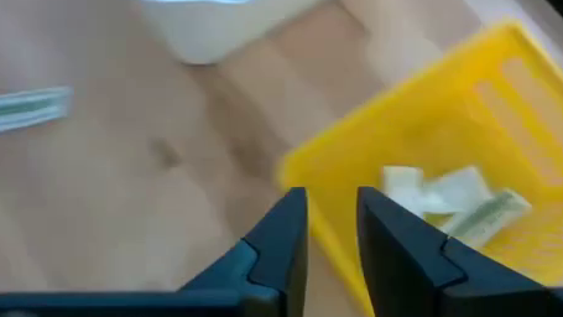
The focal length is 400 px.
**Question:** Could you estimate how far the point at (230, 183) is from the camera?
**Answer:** about 9 inches

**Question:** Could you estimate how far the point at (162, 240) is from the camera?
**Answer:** about 9 inches

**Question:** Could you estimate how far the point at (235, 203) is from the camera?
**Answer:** about 9 inches

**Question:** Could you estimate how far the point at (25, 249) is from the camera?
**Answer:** about 9 inches

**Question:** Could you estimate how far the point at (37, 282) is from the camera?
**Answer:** about 9 inches

